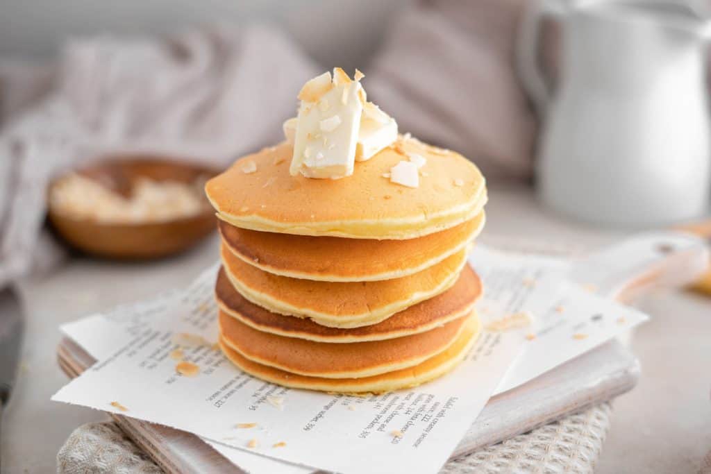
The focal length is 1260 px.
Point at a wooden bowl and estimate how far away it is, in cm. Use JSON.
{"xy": [141, 232], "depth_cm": 67.2}
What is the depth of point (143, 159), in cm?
74.3
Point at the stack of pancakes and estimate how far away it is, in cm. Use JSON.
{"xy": [348, 270], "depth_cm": 46.0}
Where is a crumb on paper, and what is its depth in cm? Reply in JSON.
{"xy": [511, 322], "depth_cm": 53.5}
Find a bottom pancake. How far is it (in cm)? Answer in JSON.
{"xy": [373, 381], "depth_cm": 47.8}
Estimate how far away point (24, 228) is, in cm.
67.8
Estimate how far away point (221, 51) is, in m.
0.839
